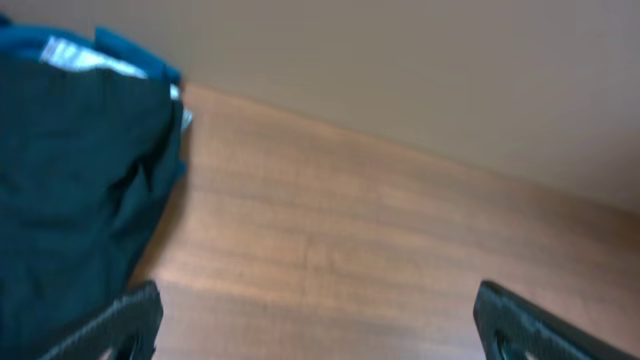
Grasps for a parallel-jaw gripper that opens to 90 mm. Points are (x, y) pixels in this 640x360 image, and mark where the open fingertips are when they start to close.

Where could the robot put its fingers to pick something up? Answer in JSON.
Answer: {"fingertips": [[90, 55], [137, 40]]}

